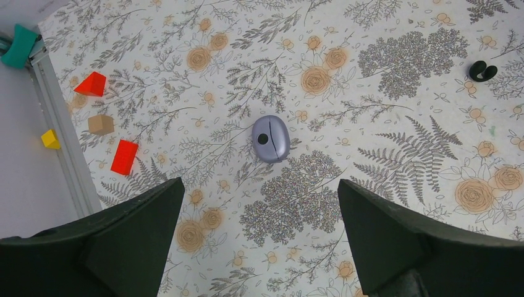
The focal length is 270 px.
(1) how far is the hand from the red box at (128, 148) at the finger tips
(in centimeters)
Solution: 33
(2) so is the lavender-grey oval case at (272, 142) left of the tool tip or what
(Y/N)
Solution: N
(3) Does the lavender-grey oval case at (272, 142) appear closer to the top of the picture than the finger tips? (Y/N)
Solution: Y
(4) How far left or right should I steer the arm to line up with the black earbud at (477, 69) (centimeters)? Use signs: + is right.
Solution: +26
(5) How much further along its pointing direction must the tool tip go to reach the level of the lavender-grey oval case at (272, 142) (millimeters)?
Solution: 146
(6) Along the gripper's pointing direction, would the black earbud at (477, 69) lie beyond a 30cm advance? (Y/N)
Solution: N
